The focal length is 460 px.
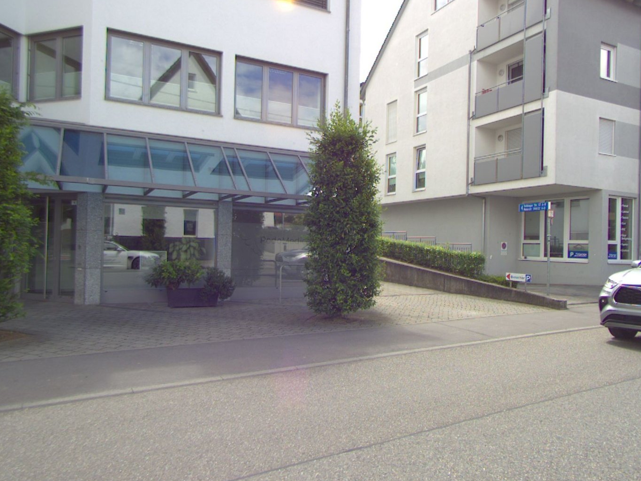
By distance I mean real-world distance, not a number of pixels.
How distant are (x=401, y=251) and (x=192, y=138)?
12.0 m

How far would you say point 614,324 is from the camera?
8.45 m

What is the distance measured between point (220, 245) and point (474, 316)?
6.13 m

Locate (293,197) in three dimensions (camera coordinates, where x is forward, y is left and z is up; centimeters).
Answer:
(1240, 72, 111)

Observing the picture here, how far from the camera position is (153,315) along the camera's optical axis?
28.6ft

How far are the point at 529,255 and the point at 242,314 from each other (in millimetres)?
16505

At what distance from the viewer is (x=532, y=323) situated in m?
9.23

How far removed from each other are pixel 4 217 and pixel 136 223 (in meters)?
16.6

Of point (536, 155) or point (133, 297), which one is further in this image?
point (536, 155)

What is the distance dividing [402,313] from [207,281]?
4329 millimetres

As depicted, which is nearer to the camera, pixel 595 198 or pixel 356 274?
pixel 356 274

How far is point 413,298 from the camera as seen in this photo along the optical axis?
498 inches

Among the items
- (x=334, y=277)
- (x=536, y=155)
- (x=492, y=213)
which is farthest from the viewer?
(x=492, y=213)

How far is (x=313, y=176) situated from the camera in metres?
8.98

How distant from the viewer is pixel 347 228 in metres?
8.88

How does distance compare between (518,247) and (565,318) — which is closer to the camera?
(565,318)

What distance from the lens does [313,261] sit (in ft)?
29.7

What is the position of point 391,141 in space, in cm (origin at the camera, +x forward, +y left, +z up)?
(2614, -402, 534)

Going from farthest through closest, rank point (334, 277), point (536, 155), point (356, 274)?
1. point (536, 155)
2. point (356, 274)
3. point (334, 277)

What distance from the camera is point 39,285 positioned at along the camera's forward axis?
479 inches

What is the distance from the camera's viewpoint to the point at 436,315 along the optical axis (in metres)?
9.73

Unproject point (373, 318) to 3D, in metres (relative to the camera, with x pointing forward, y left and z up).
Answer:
(9.29, -1.05, -1.49)

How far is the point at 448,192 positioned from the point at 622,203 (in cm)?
705
